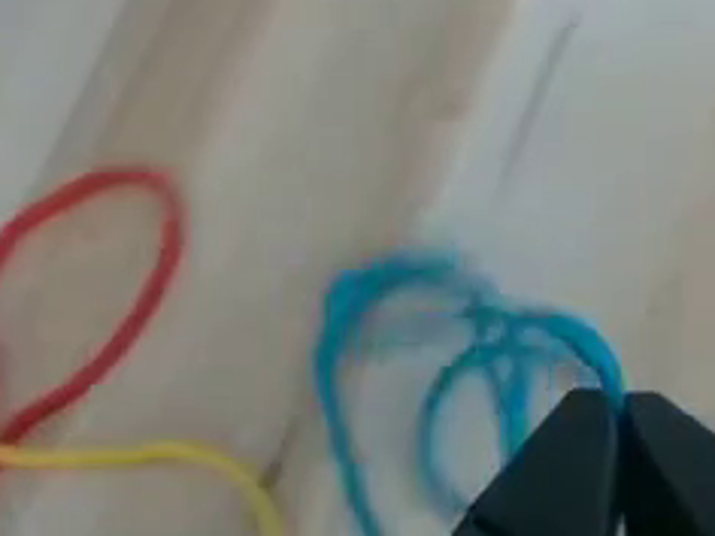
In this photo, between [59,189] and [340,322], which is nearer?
[340,322]

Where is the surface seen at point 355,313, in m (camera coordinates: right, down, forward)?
(0.000, 0.008, 0.168)

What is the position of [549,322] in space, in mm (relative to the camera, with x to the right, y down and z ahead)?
(32, 9, 159)

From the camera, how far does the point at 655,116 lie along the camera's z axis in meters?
0.168

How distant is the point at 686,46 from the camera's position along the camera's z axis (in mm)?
172

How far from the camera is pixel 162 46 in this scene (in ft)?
0.652

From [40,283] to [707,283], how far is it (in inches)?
4.51

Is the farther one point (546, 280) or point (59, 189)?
point (59, 189)

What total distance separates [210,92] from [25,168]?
0.036 metres

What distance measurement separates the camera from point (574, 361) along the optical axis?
0.510 feet

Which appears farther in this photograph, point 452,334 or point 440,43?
point 440,43

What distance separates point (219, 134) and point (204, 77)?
1.3 centimetres

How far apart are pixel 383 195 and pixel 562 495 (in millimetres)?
104

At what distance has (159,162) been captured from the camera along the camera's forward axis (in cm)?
18.9

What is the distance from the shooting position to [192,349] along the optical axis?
6.82 inches

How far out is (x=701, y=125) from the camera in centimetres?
16.5

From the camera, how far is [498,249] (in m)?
0.166

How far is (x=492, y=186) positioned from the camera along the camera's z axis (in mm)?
171

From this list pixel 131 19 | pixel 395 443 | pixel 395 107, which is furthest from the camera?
pixel 131 19

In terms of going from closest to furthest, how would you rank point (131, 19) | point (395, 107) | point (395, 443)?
point (395, 443)
point (395, 107)
point (131, 19)

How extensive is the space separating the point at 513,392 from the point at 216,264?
5.7 cm

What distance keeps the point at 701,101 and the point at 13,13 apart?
135 millimetres

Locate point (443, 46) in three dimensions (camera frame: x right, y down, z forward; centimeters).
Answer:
(1.6, -4.1, 18.4)
